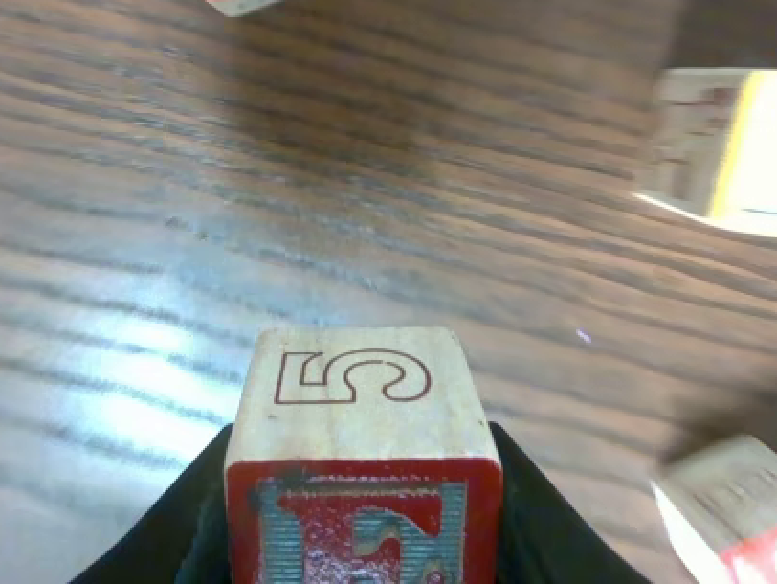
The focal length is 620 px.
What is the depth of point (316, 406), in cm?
7.6
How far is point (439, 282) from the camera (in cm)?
14.6
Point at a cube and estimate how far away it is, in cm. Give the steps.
Pixel: (360, 471)
Edges: (226, 455), (496, 455)
Apparent span = 496 − 226 = 270 px
Real span ≈ 3.0 cm
Distance from the camera = focal length × real span / apparent span = 620 × 3.0 / 270 = 6.9 cm
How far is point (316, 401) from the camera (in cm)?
7.7
